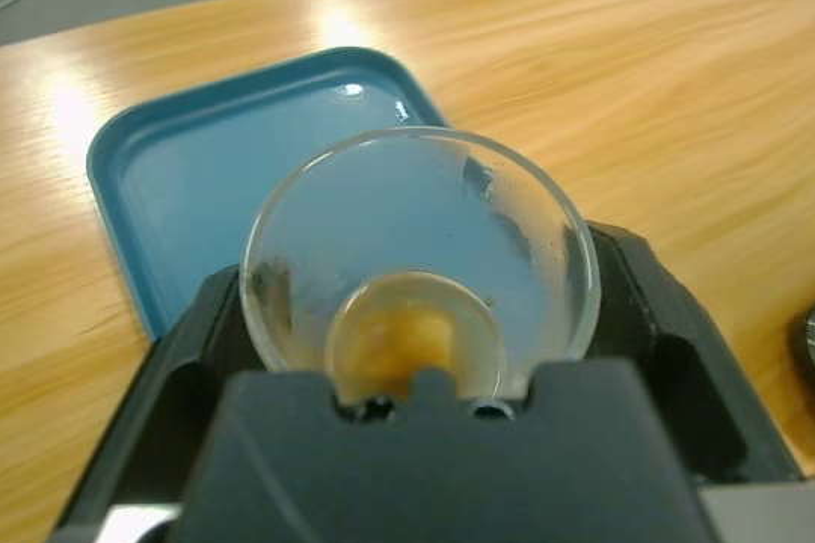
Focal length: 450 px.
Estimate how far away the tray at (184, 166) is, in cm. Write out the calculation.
Actual span ≈ 16.9 cm
Edge pixels: (113, 244), (374, 51)
Apparent span = sqrt((374 - 113)^2 + (244 - 51)^2) = 325 px
Distance = focal length * actual span / apparent span = 450 * 16.9 / 325 = 23.4 cm
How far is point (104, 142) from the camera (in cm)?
21.4
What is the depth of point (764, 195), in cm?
26.5
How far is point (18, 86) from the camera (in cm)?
23.0
